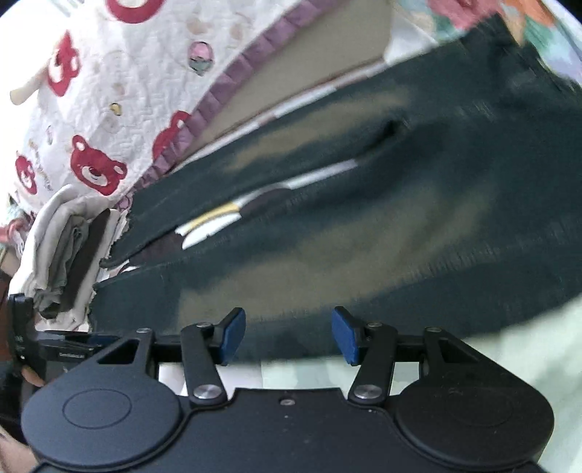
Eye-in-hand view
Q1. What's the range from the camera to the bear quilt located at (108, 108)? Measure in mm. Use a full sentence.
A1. Looking through the camera, the bear quilt located at (108, 108) is about 529 mm away.

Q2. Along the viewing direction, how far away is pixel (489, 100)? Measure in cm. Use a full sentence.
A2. From the viewpoint of this photo, pixel (489, 100) is 21.2 cm away.

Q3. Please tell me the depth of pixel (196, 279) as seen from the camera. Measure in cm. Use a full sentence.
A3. The estimated depth of pixel (196, 279) from the camera is 34.6 cm.

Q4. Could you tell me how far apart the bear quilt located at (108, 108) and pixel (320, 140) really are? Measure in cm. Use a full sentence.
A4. The estimated distance from pixel (320, 140) to the bear quilt located at (108, 108) is 59.1 cm.

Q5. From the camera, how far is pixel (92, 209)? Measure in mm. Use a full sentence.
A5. The estimated depth of pixel (92, 209) from the camera is 636 mm.

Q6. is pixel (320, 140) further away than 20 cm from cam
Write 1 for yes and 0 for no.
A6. 1

